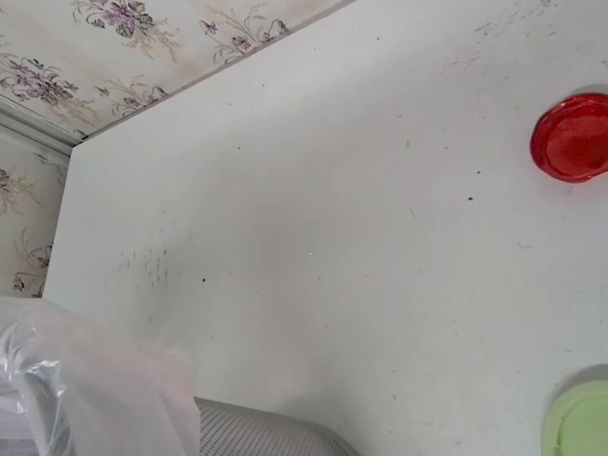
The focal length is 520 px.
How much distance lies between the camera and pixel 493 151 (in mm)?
418

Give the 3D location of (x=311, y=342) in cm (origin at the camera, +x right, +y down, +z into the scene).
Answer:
(0.6, 9.5, 46.9)

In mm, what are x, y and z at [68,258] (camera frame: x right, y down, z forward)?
(-362, 43, 780)

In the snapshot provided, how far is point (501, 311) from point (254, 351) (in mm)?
234

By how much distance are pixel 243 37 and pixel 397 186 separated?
33.3 centimetres

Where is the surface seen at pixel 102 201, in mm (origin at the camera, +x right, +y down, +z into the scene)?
(-305, -38, 765)

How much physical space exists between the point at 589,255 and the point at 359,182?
0.20 meters

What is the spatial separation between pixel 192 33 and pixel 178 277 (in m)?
0.30

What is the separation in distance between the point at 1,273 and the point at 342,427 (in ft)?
2.11

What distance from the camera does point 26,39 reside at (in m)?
0.69

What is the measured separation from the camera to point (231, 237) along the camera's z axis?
57.2 cm

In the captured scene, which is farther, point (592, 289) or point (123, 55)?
point (123, 55)

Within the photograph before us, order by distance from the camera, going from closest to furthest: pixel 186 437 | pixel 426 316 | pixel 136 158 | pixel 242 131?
pixel 186 437 → pixel 426 316 → pixel 242 131 → pixel 136 158

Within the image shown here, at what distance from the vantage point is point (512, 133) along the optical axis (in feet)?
1.35

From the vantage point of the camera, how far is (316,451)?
0.37 meters

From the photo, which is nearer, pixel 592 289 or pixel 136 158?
pixel 592 289

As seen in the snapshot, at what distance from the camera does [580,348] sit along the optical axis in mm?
344

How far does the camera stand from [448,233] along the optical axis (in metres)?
0.42

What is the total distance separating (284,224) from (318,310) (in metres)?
0.10

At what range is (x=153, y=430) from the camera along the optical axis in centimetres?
23.1

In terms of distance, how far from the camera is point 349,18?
0.56m

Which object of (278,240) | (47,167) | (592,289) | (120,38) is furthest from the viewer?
(47,167)

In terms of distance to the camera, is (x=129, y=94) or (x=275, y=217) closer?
(x=275, y=217)
